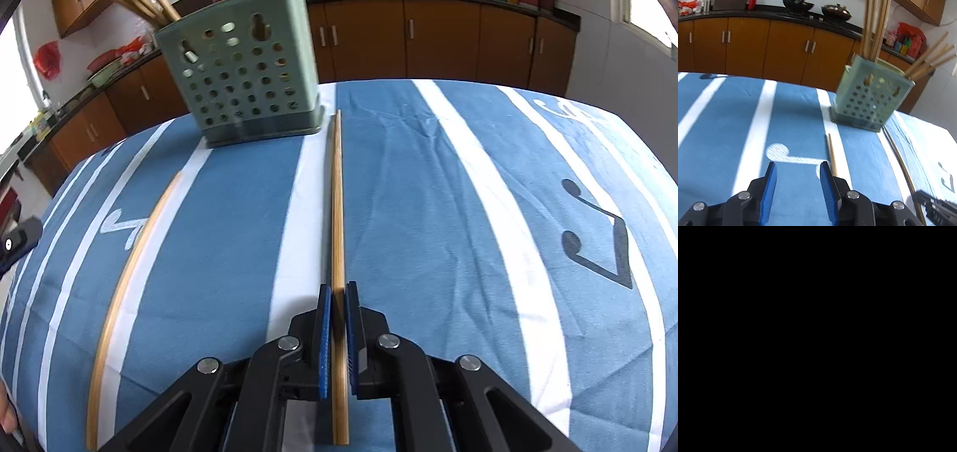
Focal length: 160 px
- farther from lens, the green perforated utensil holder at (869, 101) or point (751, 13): point (751, 13)
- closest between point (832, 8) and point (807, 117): point (807, 117)
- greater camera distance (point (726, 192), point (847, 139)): point (847, 139)
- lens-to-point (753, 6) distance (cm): 132.0
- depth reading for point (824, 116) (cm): 32.1
